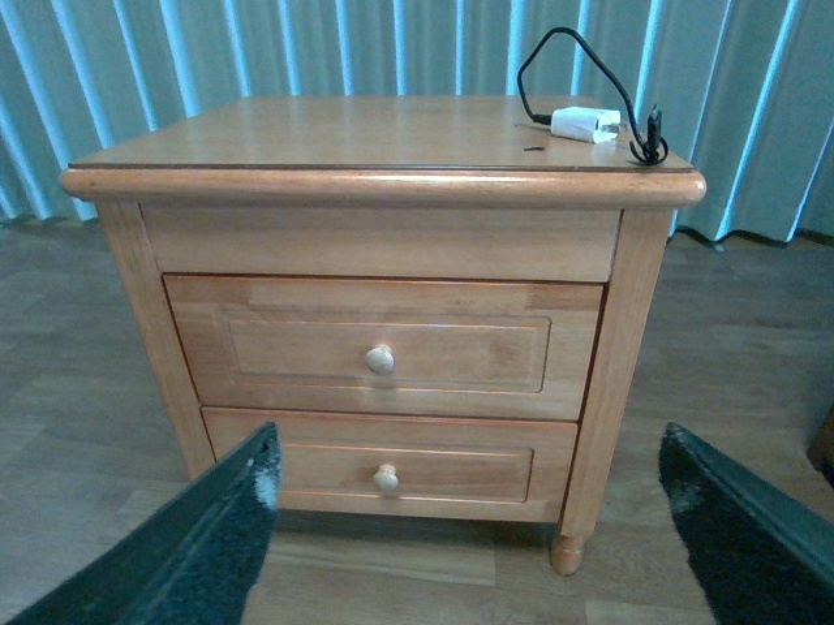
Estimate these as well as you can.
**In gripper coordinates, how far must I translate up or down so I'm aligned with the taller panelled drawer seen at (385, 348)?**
down 18.2 centimetres

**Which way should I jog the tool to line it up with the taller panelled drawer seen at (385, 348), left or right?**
left

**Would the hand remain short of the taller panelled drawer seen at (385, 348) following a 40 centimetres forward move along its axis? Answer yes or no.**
no

